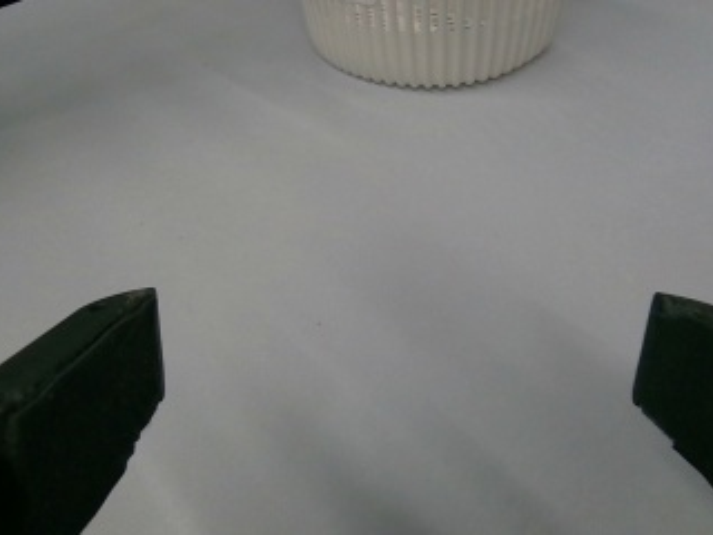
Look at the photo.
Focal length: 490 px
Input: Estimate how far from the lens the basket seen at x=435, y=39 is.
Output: 22.9 centimetres
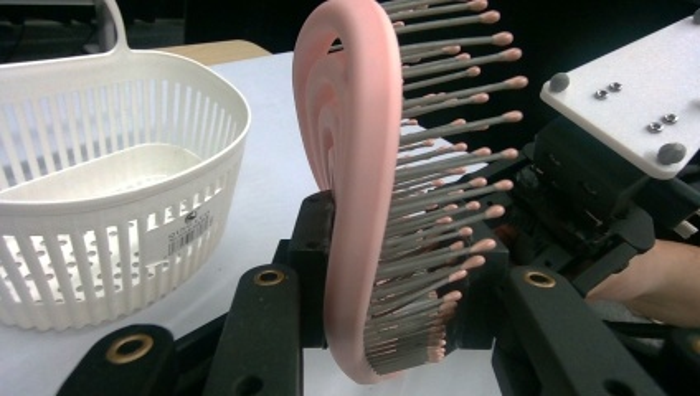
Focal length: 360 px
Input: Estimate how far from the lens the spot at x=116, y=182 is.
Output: 25.6 centimetres
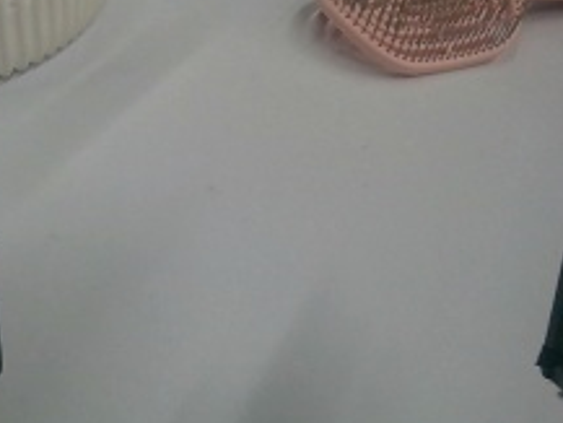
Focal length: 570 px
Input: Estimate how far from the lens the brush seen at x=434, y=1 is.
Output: 31.8 centimetres
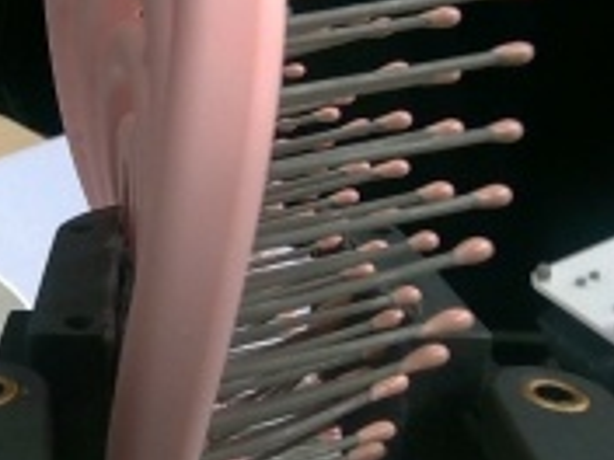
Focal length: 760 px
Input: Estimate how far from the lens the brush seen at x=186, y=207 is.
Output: 5.8 centimetres
